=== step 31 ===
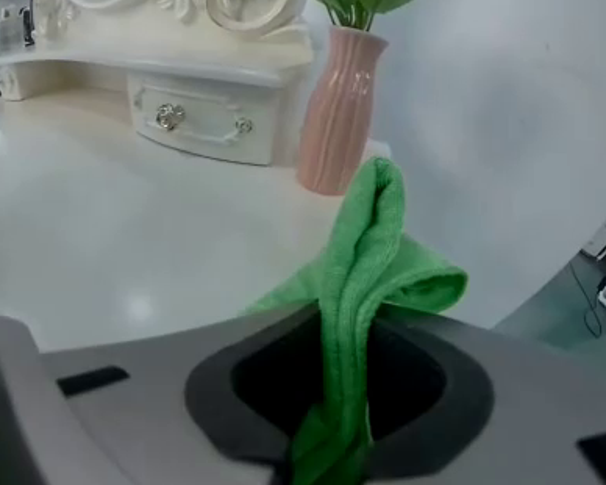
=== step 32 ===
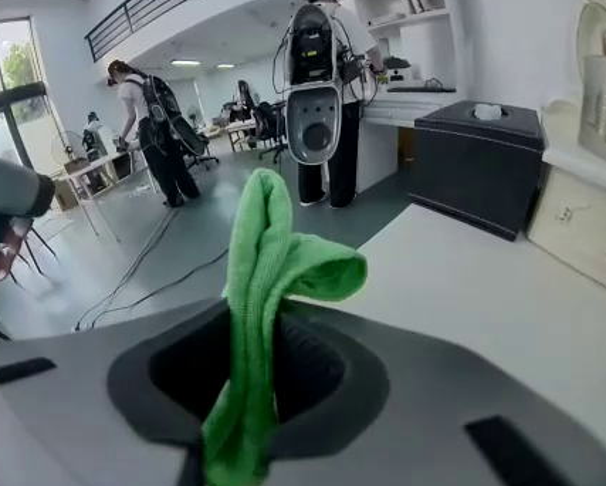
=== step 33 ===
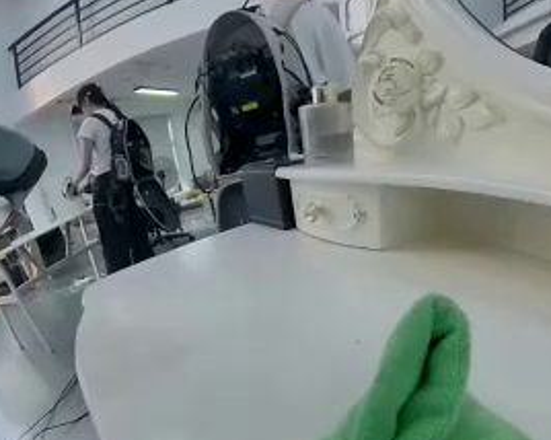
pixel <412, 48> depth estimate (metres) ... 0.368
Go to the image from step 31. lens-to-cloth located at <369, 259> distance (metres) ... 0.096
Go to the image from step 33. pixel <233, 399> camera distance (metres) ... 0.166
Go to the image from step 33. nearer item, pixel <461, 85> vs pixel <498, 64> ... pixel <498, 64>
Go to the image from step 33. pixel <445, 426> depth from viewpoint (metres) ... 0.067
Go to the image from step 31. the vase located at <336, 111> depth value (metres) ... 0.148
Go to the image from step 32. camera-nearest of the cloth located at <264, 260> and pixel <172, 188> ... cloth located at <264, 260>
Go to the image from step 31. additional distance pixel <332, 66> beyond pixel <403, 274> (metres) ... 0.037
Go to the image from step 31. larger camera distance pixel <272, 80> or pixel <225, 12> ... pixel <225, 12>
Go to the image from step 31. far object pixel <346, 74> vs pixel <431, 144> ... pixel <431, 144>
